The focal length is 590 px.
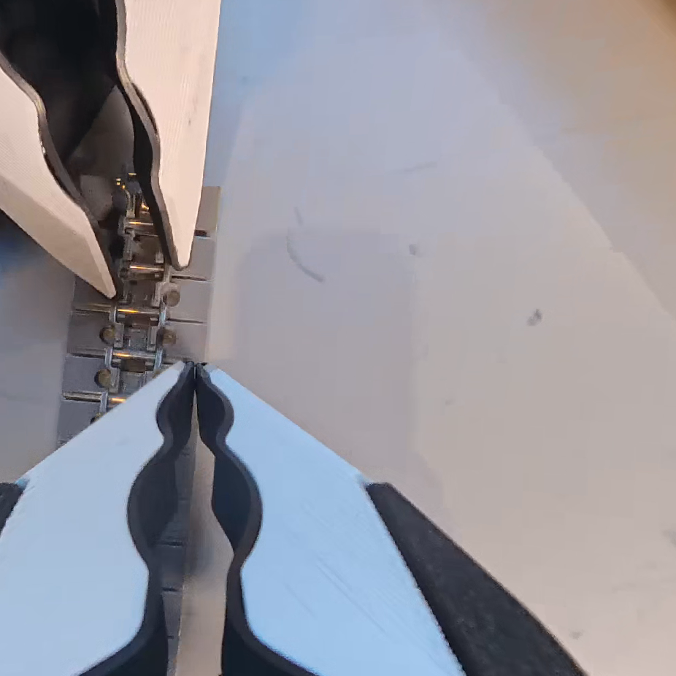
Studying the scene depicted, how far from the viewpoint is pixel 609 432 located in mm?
181

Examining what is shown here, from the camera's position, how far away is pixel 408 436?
6.61 inches

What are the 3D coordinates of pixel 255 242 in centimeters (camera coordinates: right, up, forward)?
(-2.5, 2.6, 17.1)

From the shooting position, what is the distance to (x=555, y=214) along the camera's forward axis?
0.192 meters

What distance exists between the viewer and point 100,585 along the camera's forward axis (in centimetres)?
6.8

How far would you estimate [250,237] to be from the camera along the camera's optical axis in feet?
0.559

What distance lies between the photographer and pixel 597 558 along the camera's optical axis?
0.565ft

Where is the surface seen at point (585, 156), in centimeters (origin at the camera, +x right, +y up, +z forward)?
(6.6, 4.9, 19.8)

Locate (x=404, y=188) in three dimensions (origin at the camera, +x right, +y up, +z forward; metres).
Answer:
(0.015, 0.040, 0.184)

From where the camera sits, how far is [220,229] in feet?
0.555

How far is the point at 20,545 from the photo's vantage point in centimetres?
7.2

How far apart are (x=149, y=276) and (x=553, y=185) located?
0.118 m

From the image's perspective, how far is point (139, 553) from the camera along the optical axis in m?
0.074
